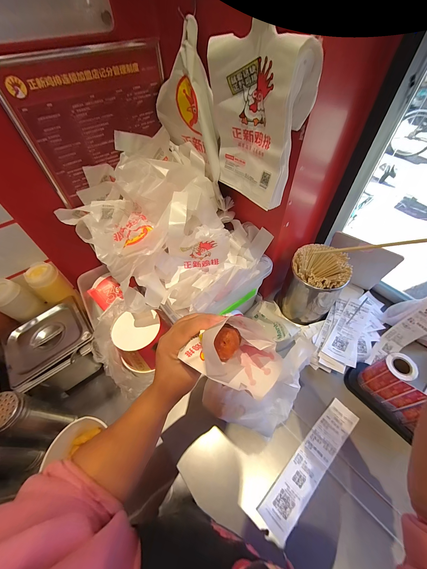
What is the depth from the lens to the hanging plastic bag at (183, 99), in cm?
42.0
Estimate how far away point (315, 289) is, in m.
0.499
